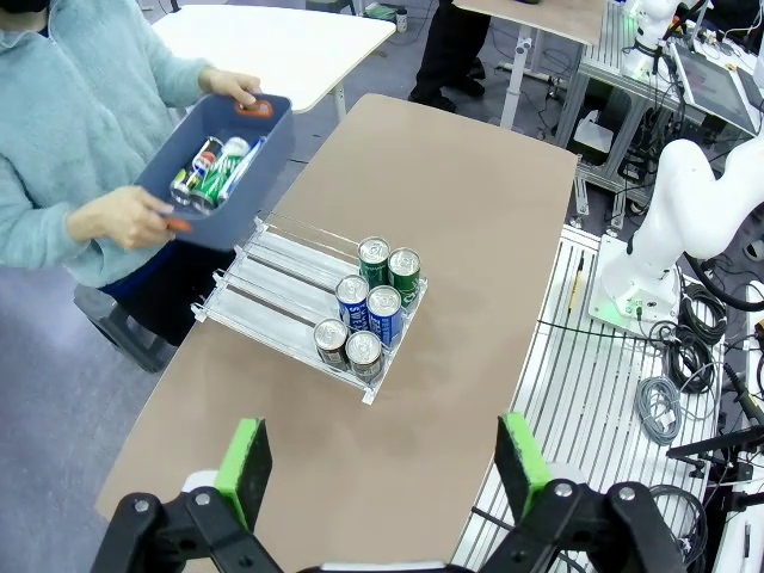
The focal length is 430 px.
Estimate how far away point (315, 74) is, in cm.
117.7
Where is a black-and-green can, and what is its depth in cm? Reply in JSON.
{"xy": [404, 263], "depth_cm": 66.6}
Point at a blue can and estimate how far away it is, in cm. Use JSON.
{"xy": [386, 313], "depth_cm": 62.5}
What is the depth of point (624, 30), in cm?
165.5
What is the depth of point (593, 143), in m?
1.906
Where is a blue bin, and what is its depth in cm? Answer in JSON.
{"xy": [219, 118], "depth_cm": 74.1}
